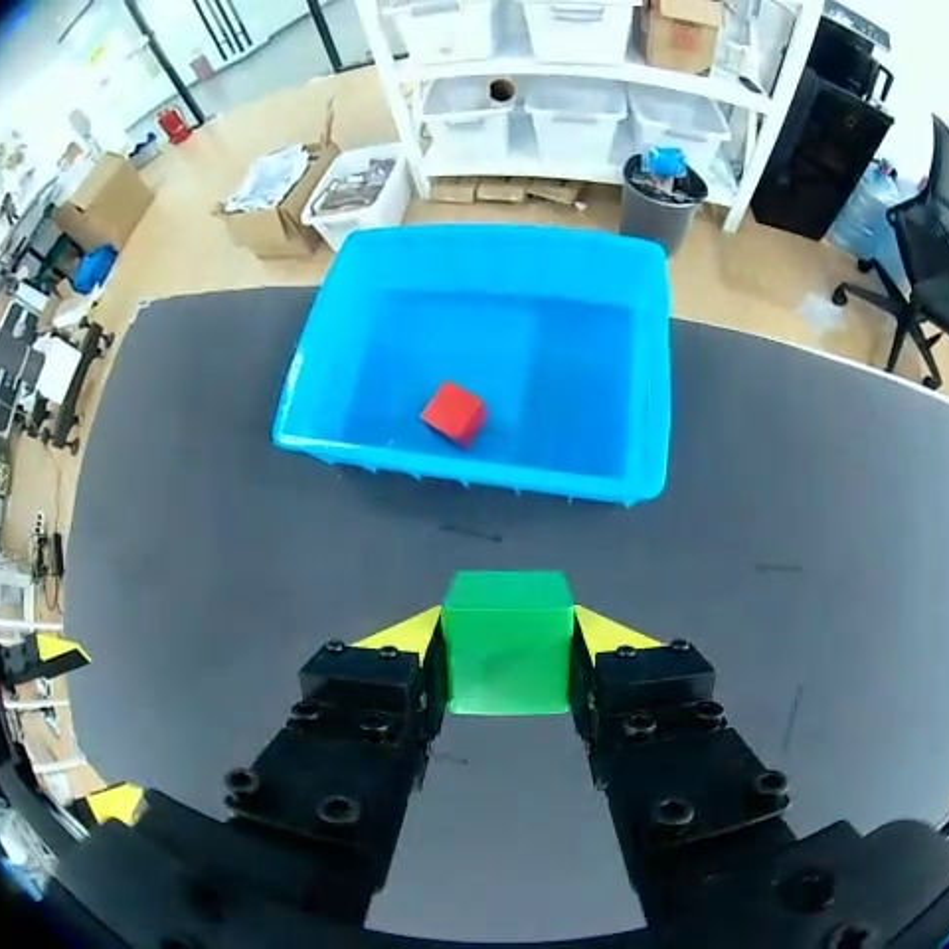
Input: If a report wrongly lists one of the blue plastic box seen at (542, 321) or the red cube seen at (455, 410) as the smaller, which one does it list?
A. the red cube
B. the blue plastic box
Output: B.
Input: If a banner gradually covered the image from the bottom up, which of the red cube seen at (455, 410) or the green cube seen at (507, 617) would be hidden first?
A. the green cube
B. the red cube
Output: A.
Input: Which item needs a wide doorway for the arm to carry it through, the red cube seen at (455, 410) or the blue plastic box seen at (542, 321)?
A. the red cube
B. the blue plastic box
Output: B.
Input: Suppose the image is mirrored top-to-bottom; is the green cube seen at (507, 617) then positioned lower in it than the red cube seen at (455, 410)?
A. yes
B. no
Output: B.
